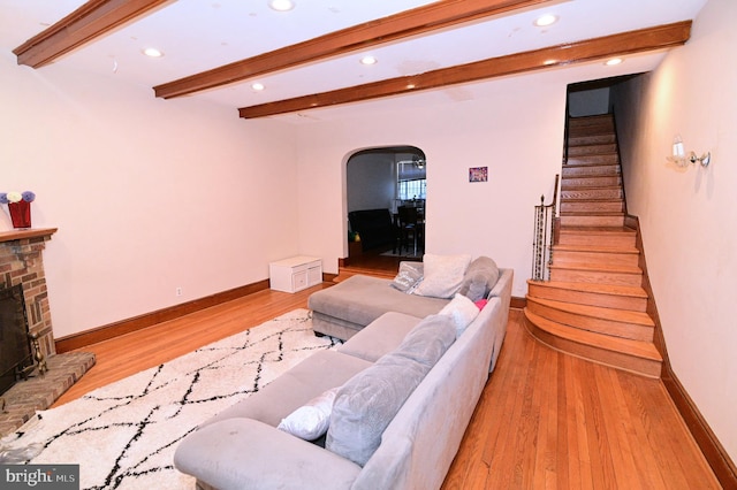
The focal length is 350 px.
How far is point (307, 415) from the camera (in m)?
1.486
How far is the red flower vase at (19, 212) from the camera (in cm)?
302.9
